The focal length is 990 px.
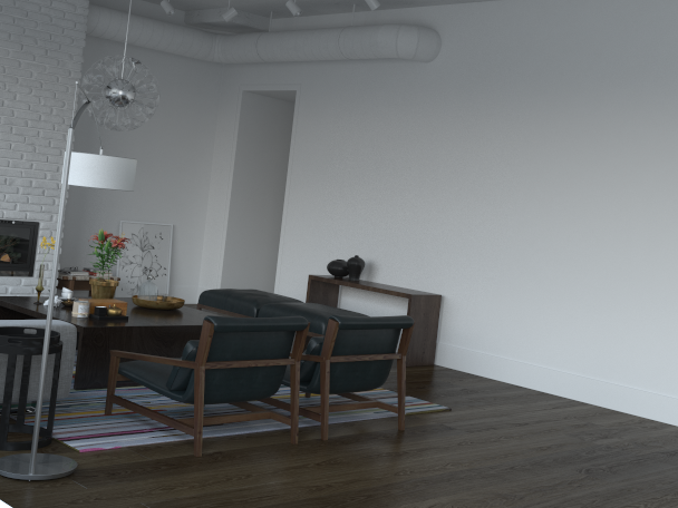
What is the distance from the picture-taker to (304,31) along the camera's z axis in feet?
31.7

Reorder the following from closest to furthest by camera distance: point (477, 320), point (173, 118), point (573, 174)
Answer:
point (573, 174) < point (477, 320) < point (173, 118)

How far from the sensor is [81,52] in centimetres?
955

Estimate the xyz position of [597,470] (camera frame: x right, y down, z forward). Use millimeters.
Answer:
(1445, 1214, 5514)

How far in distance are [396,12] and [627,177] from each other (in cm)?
307

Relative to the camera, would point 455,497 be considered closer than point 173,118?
Yes

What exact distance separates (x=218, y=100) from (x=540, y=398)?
18.2ft

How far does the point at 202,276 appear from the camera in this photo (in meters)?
11.4

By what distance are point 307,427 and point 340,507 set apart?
148cm

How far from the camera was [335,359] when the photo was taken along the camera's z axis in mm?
5727

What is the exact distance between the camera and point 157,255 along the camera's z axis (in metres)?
11.0

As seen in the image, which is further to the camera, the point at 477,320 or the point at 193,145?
the point at 193,145

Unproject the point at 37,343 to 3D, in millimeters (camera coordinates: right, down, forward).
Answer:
(-1438, 424, 4933)

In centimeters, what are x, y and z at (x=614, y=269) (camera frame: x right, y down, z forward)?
(211, 12, 742)

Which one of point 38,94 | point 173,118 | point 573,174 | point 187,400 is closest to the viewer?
point 187,400

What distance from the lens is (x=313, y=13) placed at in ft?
33.1

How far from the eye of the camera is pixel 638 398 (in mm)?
7223

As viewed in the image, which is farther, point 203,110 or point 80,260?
point 203,110

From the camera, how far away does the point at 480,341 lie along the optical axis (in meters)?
8.38

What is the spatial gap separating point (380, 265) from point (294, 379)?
12.7 ft

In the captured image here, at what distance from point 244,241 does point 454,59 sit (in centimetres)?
369

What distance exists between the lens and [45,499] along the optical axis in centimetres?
425

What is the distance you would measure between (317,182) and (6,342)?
5436mm
